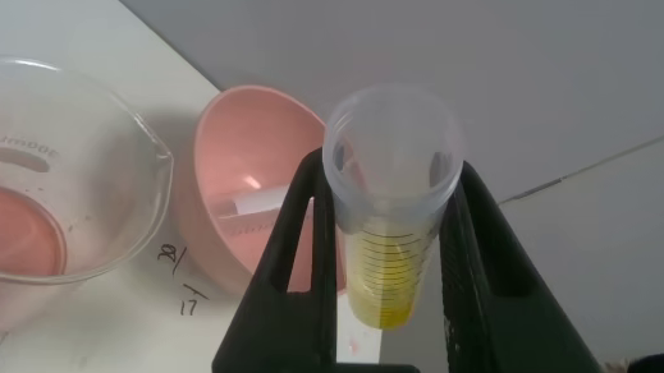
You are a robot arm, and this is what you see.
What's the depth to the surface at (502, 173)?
37.1 cm
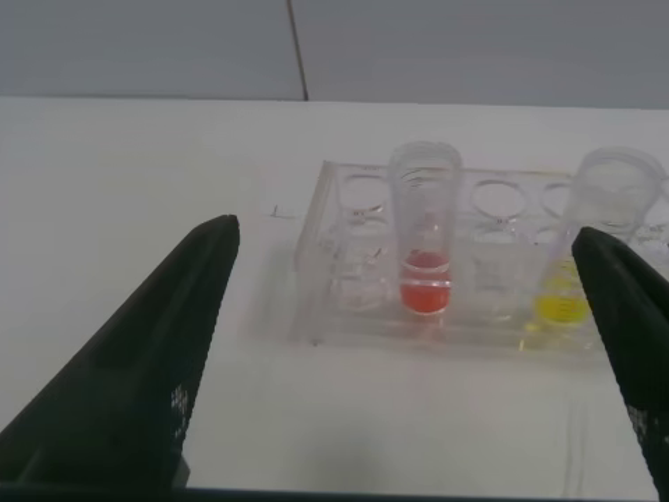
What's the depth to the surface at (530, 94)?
38.7 cm
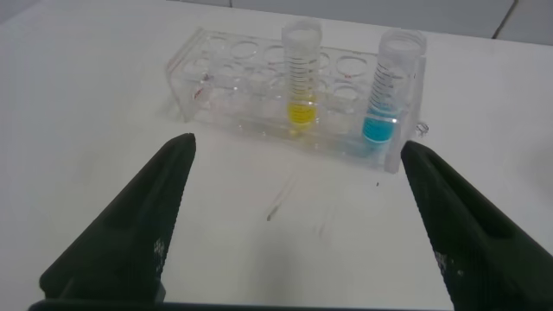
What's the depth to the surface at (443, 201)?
8.9 cm
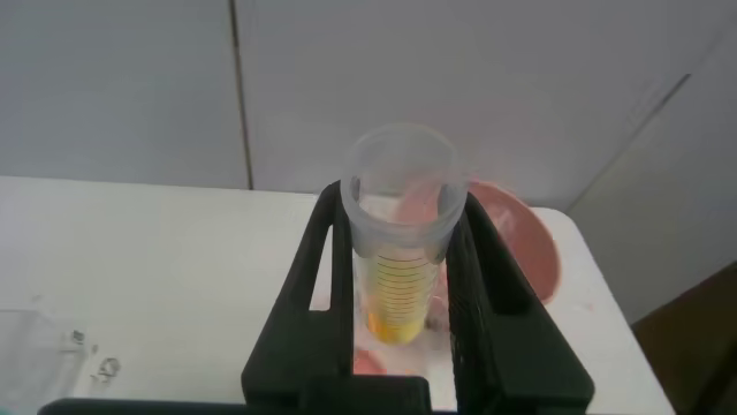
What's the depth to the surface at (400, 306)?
13.2 cm
